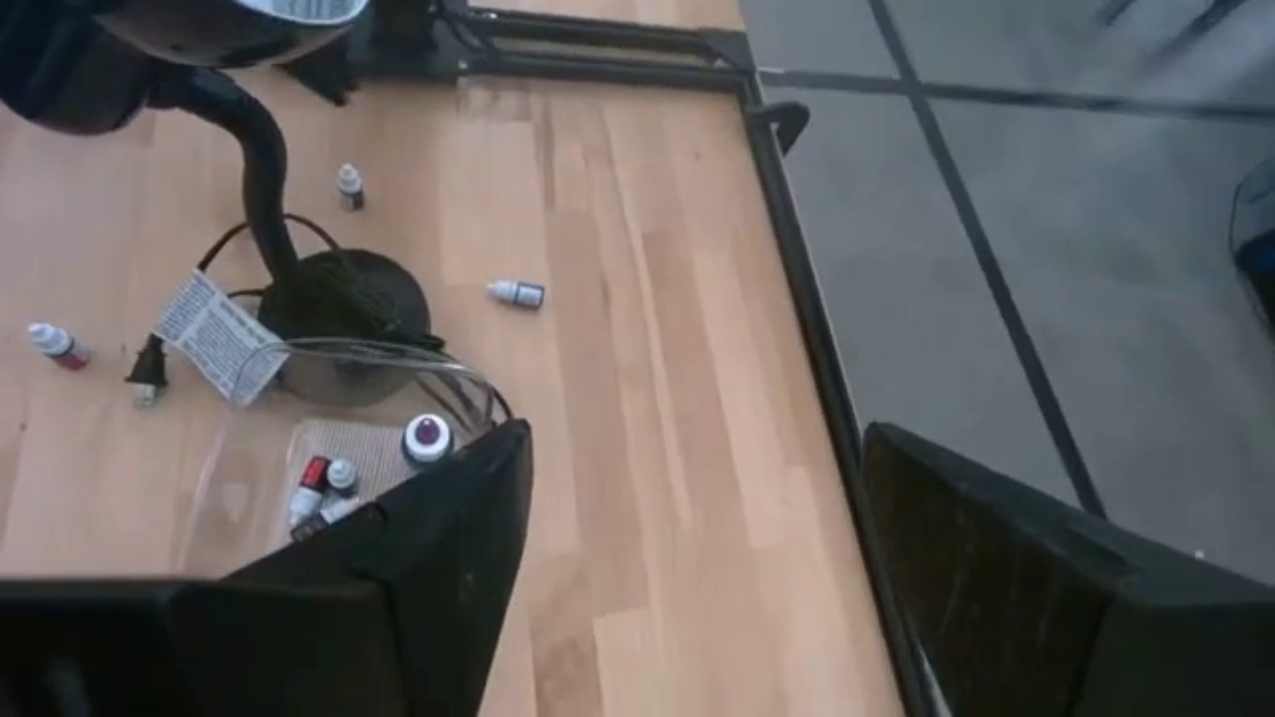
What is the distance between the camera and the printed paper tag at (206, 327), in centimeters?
46 centimeters
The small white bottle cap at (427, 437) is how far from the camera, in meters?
0.41 meters
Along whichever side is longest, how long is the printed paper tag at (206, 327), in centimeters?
9 centimeters
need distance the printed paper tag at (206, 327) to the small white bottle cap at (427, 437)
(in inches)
8 inches
